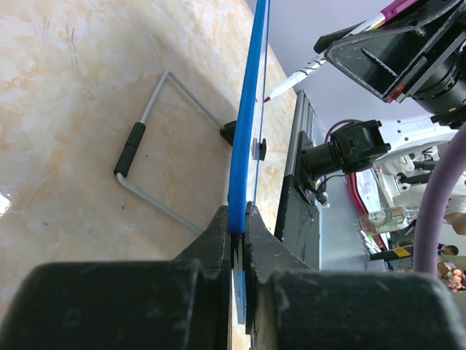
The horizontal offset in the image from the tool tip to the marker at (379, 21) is 12.5 cm right.
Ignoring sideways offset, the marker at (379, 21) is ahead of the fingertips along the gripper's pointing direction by 18.6 cm.
